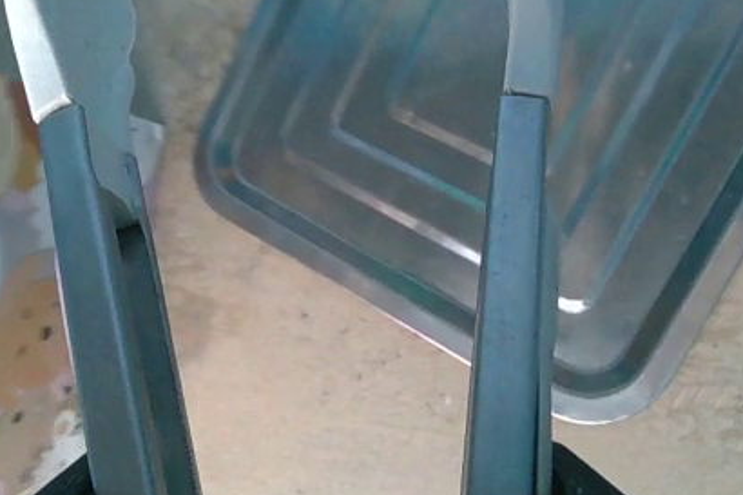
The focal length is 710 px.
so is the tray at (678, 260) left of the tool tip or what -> no
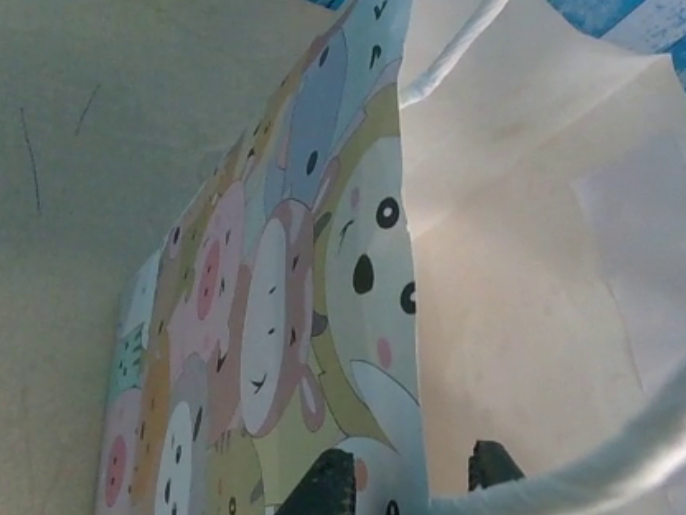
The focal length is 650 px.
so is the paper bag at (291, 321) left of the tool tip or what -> yes
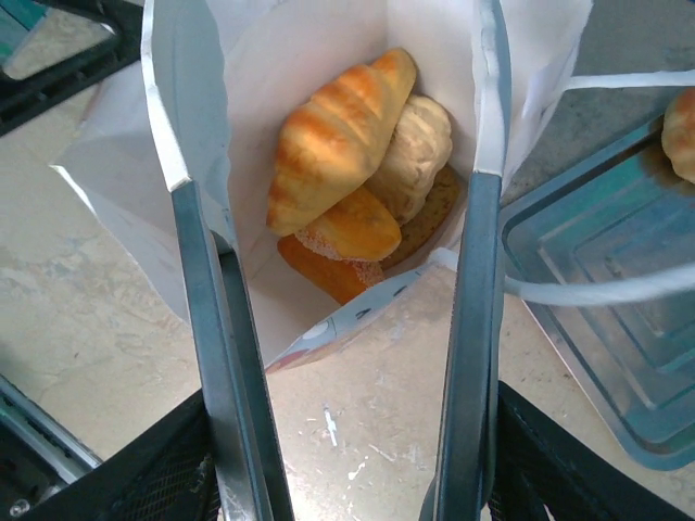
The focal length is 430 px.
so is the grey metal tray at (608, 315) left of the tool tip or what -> no
